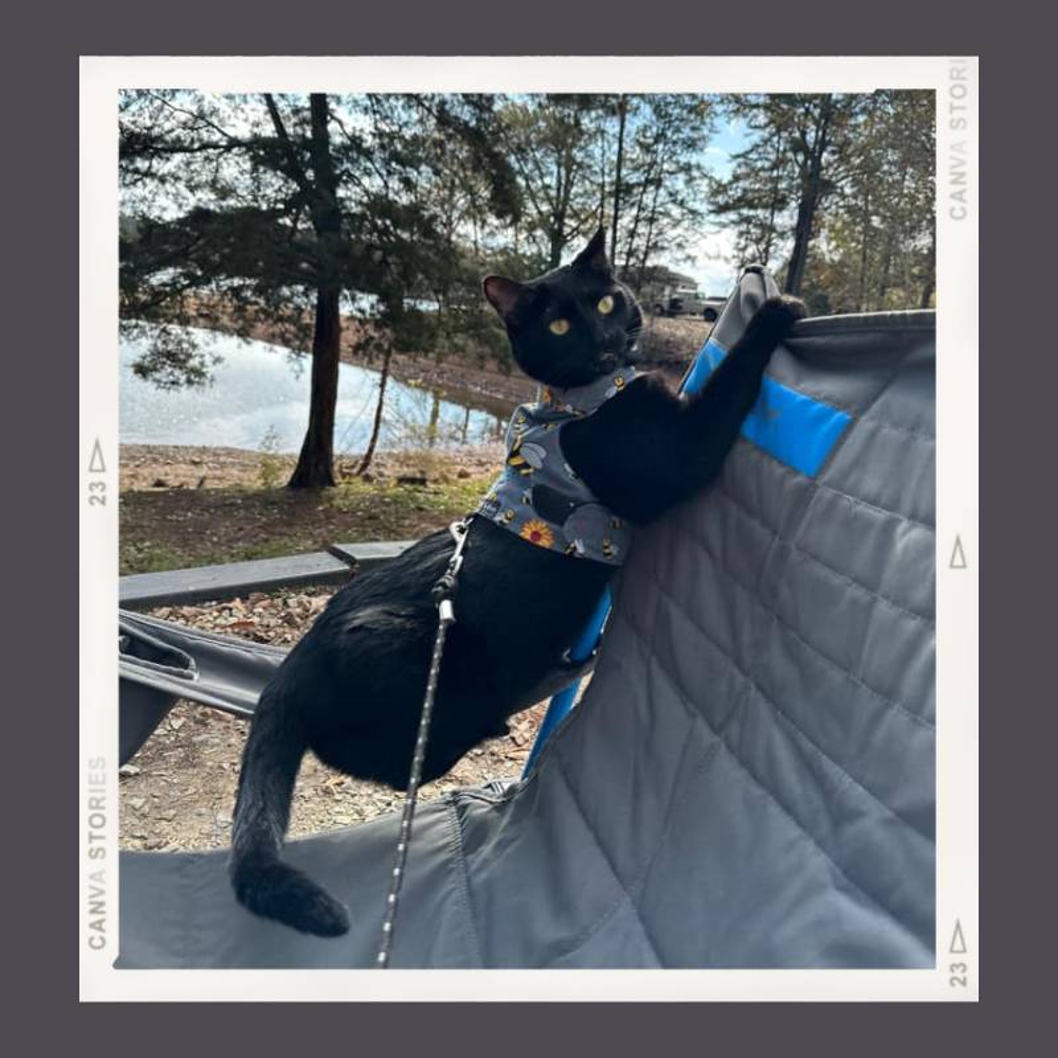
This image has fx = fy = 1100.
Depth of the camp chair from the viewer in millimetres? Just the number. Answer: 746
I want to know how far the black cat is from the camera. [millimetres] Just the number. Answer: 812
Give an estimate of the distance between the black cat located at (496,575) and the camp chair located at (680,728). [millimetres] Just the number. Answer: 175
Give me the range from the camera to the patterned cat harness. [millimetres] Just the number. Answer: 824
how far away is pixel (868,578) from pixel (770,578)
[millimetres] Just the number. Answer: 70
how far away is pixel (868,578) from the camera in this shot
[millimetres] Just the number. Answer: 669
